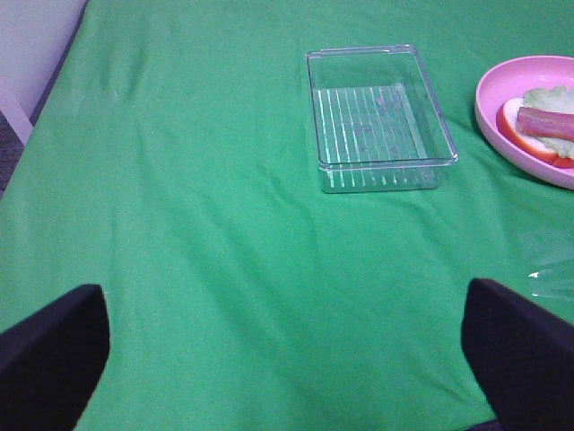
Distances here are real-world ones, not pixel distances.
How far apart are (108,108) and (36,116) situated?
10.3 centimetres

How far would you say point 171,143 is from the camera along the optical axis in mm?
511

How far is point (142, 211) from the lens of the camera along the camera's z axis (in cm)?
45.0

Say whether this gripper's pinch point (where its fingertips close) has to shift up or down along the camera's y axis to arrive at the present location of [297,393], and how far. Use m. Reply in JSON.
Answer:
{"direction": "down", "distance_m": 0.118}

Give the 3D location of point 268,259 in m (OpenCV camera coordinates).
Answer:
(-0.015, 0.059, 0.411)

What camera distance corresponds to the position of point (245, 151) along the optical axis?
50.1 cm

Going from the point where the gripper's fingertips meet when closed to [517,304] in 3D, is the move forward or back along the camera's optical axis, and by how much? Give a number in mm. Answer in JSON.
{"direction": "back", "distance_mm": 19}

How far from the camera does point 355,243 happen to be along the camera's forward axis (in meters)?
0.420

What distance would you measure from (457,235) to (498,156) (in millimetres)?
122

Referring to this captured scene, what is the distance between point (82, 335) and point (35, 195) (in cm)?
41.9

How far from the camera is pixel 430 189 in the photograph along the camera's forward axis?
0.460m

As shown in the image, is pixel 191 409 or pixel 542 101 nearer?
pixel 191 409

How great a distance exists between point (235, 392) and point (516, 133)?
1.258 ft

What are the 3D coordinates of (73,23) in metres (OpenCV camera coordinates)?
(-0.316, -0.257, 0.667)

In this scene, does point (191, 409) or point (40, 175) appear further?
point (40, 175)

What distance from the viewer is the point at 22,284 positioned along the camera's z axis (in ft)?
1.316

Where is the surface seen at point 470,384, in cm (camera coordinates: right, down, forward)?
(14.0, 14.3, 33.9)

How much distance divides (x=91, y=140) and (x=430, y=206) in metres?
0.383

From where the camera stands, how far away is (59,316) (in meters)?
0.097

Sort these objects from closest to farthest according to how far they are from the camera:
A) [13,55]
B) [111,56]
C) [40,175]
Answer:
[40,175], [13,55], [111,56]

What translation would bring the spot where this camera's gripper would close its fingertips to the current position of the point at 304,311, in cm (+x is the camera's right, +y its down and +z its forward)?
(1.7, 6.7, 25.8)

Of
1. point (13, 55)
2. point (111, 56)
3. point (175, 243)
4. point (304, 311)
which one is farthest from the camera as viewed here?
point (111, 56)

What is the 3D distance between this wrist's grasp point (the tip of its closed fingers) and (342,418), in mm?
248

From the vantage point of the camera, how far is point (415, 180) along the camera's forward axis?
44.6 centimetres

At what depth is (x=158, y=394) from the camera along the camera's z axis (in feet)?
1.116

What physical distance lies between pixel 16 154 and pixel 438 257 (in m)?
0.478

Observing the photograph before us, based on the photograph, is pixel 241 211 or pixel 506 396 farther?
pixel 241 211
